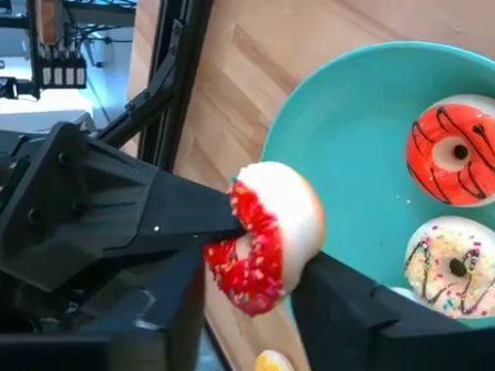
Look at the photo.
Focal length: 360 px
Is the cream donut at pixel (462, 269) beyond where the jaws end up after a 0.7 inches advance along their pointing direction?
[a] Yes
[b] No
a
Which vertical way does the arm shift, in its camera's picture, to aim straight at the cream donut at pixel (462, 269)?
[a] up
[b] down
b
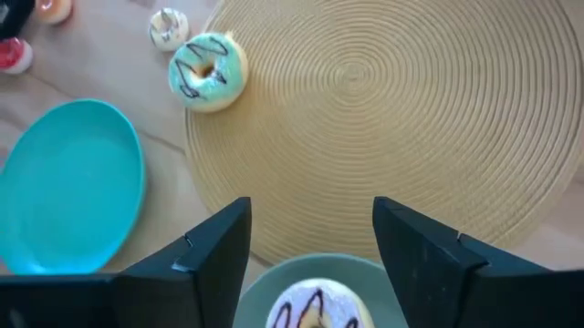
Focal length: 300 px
Is the sprinkled donut at pixel (207, 69) beyond where the jaws end up after a 21 inches advance along their pointing direction?
[a] No
[b] Yes
a
Which vertical way does the arm shift, in its camera's picture, to aim straight at the sprinkled donut at pixel (207, 69)?
[a] down
[b] up
b
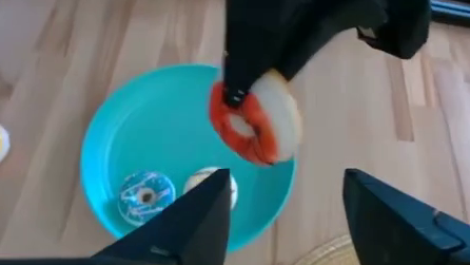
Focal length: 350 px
Is the teal plate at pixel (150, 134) beyond where the jaws end up after a 20 inches advance along their pointing direction?
[a] No
[b] Yes
a
Which vertical way does the arm shift, in its camera's picture, to aim straight at the tiny blue donut?
[a] up
[b] down
b
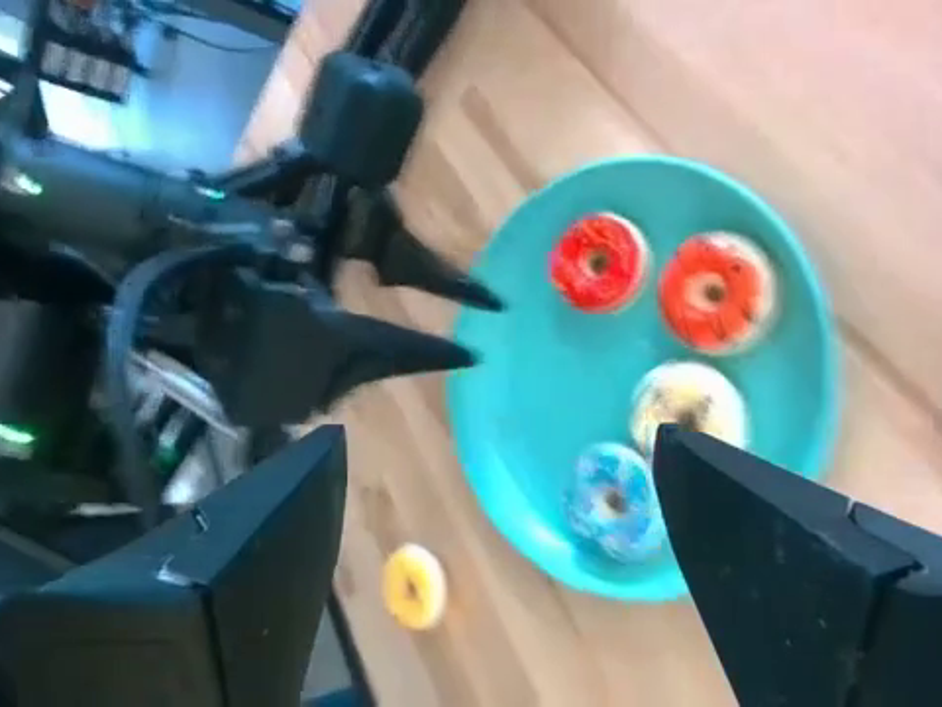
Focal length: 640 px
Is the blue donut beyond where the jaws end up after a 9 inches advance along their pointing direction?
[a] No
[b] Yes
a
Which vertical way does the arm shift, in its camera's picture, to aim straight at the blue donut?
[a] down
[b] up
a
